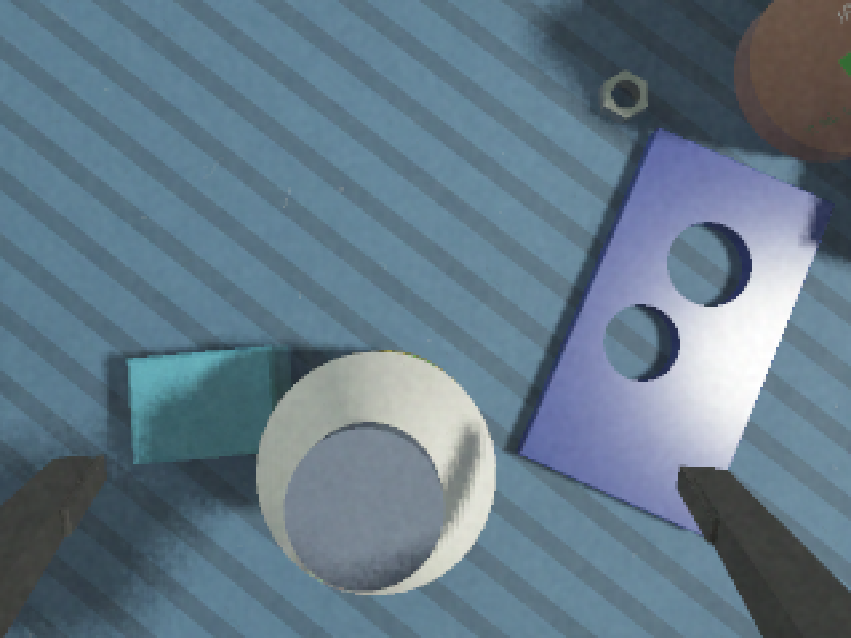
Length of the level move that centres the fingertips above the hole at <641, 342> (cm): 8.8
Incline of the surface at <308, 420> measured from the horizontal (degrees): 61
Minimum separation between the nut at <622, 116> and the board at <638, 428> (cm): 0.9
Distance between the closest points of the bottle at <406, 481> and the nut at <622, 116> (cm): 11.5
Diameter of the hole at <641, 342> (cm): 2.8
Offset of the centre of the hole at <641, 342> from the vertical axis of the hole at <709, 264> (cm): 3.8
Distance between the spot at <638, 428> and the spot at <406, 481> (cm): 16.0
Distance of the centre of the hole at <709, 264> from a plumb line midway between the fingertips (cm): 12.2
